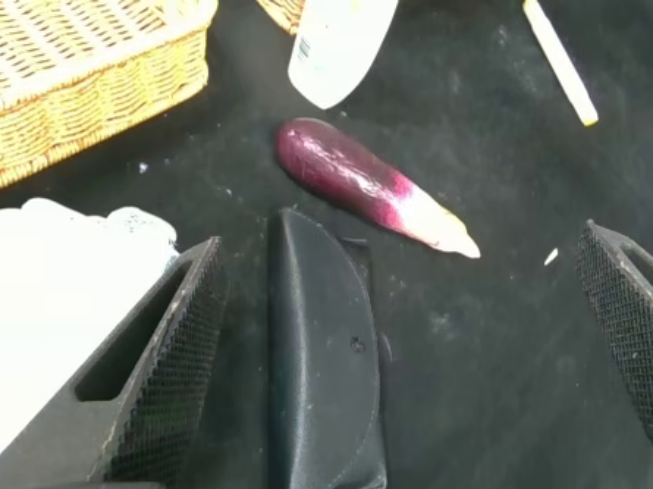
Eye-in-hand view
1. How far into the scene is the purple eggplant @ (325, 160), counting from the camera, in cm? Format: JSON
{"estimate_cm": 32.3}
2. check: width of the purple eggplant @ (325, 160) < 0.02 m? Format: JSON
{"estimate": false}
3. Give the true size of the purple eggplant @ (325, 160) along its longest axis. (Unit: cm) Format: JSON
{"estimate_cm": 17.4}
